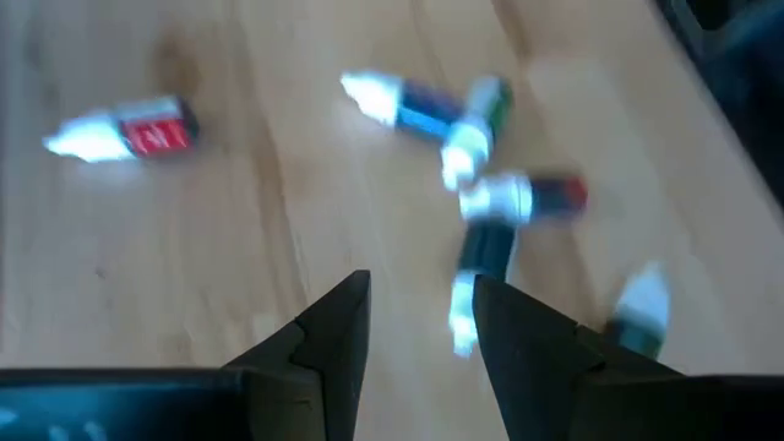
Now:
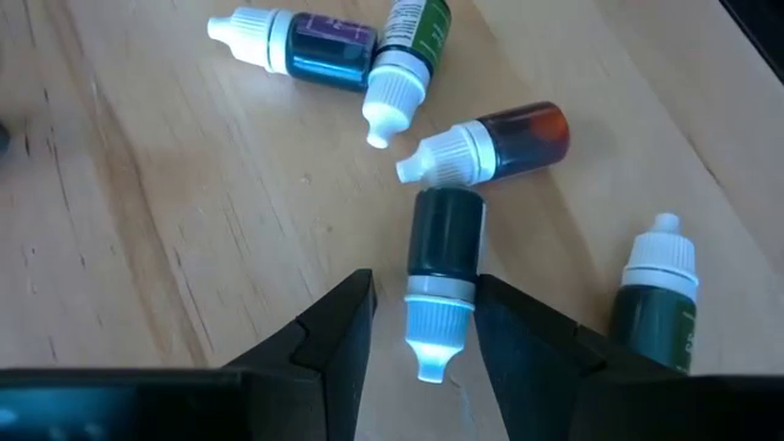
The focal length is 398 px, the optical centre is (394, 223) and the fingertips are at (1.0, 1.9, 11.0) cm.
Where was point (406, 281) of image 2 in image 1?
[453, 281]
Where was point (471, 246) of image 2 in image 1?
[504, 264]
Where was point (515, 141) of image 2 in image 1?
[548, 197]
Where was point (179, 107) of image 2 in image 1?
[313, 133]
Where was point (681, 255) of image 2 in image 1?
[659, 293]
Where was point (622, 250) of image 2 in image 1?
[617, 284]
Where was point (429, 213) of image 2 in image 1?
[479, 237]
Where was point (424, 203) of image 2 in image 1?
[475, 229]
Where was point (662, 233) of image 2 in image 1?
[648, 276]
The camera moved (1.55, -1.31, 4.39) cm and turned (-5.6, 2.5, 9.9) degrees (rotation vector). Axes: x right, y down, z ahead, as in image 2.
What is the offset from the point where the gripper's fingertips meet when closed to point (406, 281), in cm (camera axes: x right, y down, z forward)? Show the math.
Same point in image 1: (453, 281)
Lens distortion: small
Without the rotation = (453, 281) rotated by (5.6, -2.5, -9.9) degrees = (441, 232)
Parallax in y = 232 − 281 = -49 px
Pixels from centre = 232 − 223 = 9 px
Depth = (focal length × move down − pixels from centre × move ahead) ÷ parallax = (398 × (-1.31) − 9 × 4.39) ÷ (-49) = (-521.38 − 39.51) ÷ (-49) = -560.89 ÷ (-49) = 11.4 cm
Right of the camera = (x − centre x) × depth ÷ focal length = (406 − 394) × 11.4 ÷ 398 = 0.3 cm
Down from the camera = (y − centre y) × depth ÷ focal length = (281 − 223) × 11.4 ÷ 398 = 1.7 cm
From the fingertips = (right, down, depth) − fingertips = (0.3, 1.7, 11.4) − (1.0, 1.9, 11.0) = (-0.7, -0.2, 0.4) cm
Between the fingers? maybe
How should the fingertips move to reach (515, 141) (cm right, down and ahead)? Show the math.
Same point in image 1: (548, 197)
Lens distortion: small
Without the rotation = (548, 197) rotated by (5.6, -2.5, -9.9) degrees = (520, 134)
Parallax in y = 134 − 141 = -7 px, too small to triangulate
Estimated depth ≈ 10.9 cm
Right of the camera = (x − centre x) × depth ÷ focal length = (515 − 394) × 10.9 ÷ 398 = 3.3 cm
Down from the camera = (y − centre y) × depth ÷ focal length = (141 − 223) × 10.9 ÷ 398 = -2.2 cm
From the fingertips = (right, down, depth) − fingertips = (3.3, -2.2, 10.9) − (1.0, 1.9, 11.0) = (2.3, -4.1, -0.1) cm
Between the fingers? no
